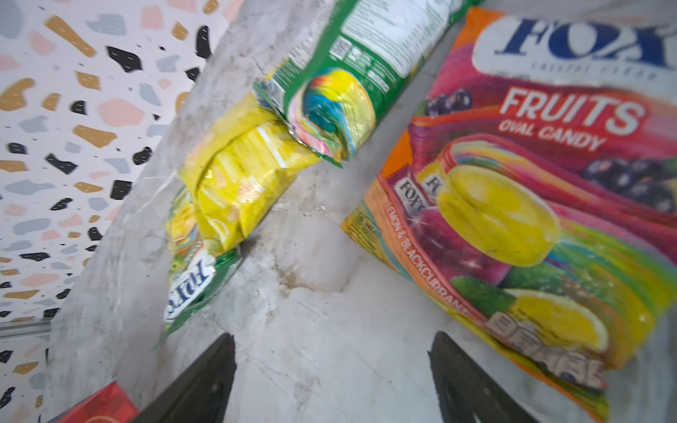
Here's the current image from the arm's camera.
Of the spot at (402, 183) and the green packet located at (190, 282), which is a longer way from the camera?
green packet located at (190, 282)
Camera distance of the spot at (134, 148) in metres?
0.470
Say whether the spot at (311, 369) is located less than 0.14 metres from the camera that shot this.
No
